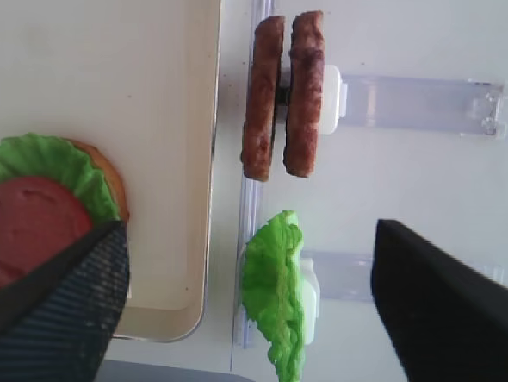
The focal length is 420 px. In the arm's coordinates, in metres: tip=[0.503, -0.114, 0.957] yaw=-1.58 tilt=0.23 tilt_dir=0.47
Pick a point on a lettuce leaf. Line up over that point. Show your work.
Lettuce leaf: at (270, 280)
Going straight down, the gripper lands at: (268, 177)
Offset right in the picture ≈ 0.000 m
Offset up in the picture ≈ -0.086 m
Picture right, in the arm's axes = (cos(yaw), sin(yaw)) = (cos(-1.58), sin(-1.58)) = (-0.009, -1.000)
Picture up, in the arm's axes = (-sin(yaw), cos(yaw)) = (1.000, -0.009)
Move = offset right × picture right + offset up × picture up = 0.000 × (-0.009, -1.000) + (-0.086) × (1.000, -0.009) = (-0.086, 0.001) m
New position = tip + move = (0.503, -0.114) + (-0.086, 0.001) = (0.417, -0.113) m
Length of the move = √((-0.086)² + 0.001²) = 0.086 m
Lined up to begin with (within 0.02 m)? 0.086 ≥ 0.02, so no
